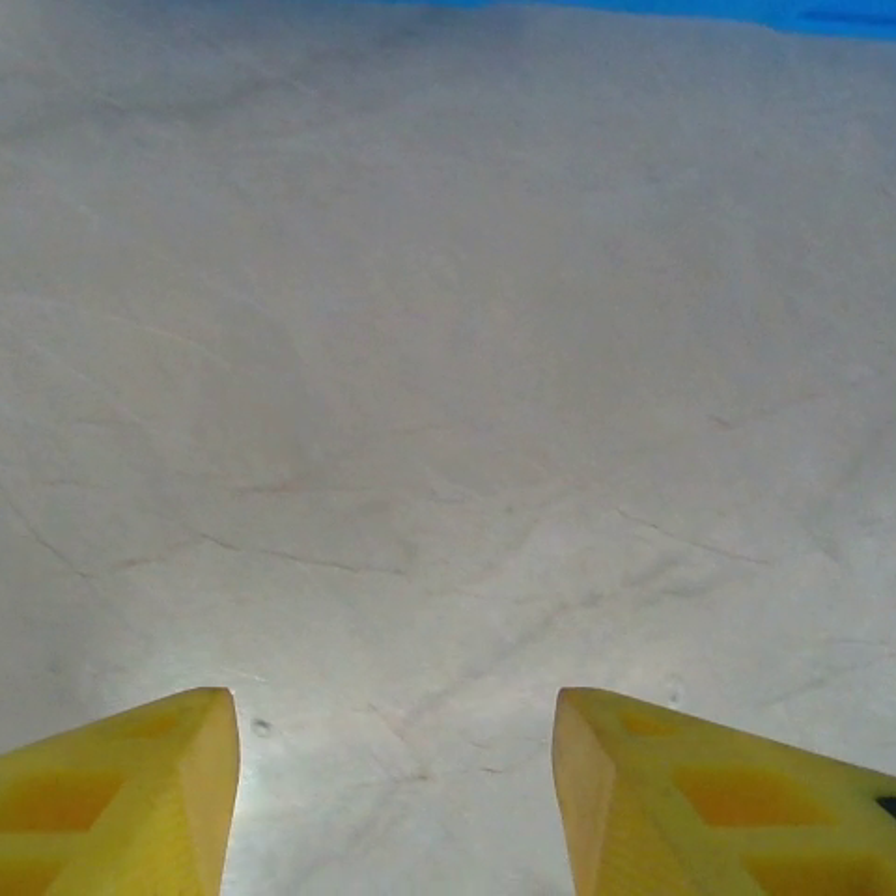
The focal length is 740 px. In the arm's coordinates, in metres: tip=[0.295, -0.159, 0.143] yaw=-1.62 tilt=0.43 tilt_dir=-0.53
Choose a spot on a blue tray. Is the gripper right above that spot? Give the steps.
Blue tray: pixel (891, 27)
Going straight down, the gripper lands at: (303, 539)
Gap right in the picture ~ 0.158 m
Gap up in the picture ~ 0.141 m
Picture right, in the arm's axes = (cos(yaw), sin(yaw)) = (cos(-1.62), sin(-1.62)) = (-0.049, -0.999)
Picture up, in the arm's axes = (-sin(yaw), cos(yaw)) = (0.999, -0.049)
Move = gap right * picture right + gap up * picture up = 0.158 * (-0.049, -0.999) + 0.141 * (0.999, -0.049) = (0.133, -0.165) m
Target = tip + move = (0.295, -0.159) + (0.133, -0.165) = (0.428, -0.324) m
Length of the move = sqrt(0.133**2 + (-0.165)**2) = 0.212 m
Lined up (within 0.02 m)? 0.212 >= 0.02, so no
